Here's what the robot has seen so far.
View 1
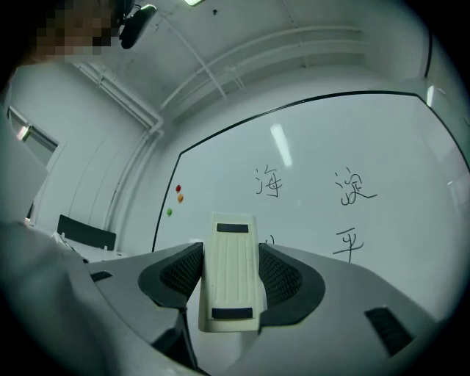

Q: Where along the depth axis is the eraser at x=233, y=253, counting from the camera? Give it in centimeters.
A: approx. 9 centimetres
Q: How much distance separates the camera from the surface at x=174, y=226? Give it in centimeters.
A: approx. 36 centimetres
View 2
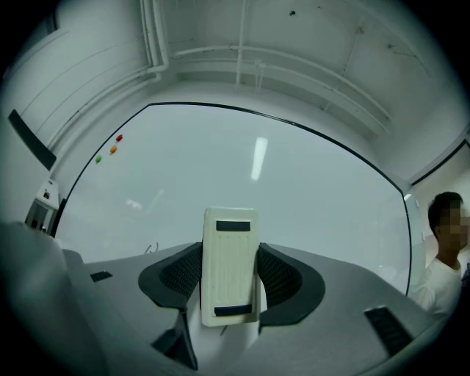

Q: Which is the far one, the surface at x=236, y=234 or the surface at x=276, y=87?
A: the surface at x=276, y=87
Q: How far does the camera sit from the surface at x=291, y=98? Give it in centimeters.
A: approx. 130 centimetres
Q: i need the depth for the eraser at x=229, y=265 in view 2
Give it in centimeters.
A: approx. 8 centimetres
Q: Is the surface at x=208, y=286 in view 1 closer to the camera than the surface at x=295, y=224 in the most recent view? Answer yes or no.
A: yes
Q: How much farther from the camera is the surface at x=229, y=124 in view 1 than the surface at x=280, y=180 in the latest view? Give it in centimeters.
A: 90 centimetres
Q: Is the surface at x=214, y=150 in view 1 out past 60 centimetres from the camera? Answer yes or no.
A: no
